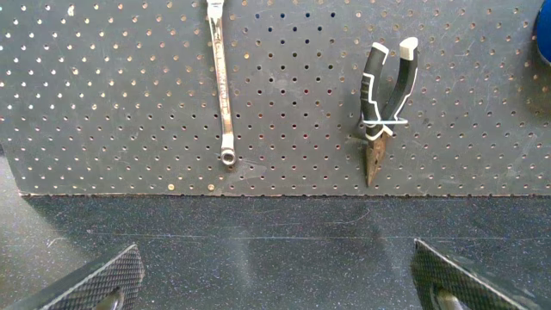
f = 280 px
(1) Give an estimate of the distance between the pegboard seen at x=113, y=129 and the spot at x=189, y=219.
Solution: 14.4 centimeters.
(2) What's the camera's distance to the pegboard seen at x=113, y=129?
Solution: 33.9 centimeters.
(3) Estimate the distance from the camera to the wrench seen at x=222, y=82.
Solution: 30.7 centimeters.
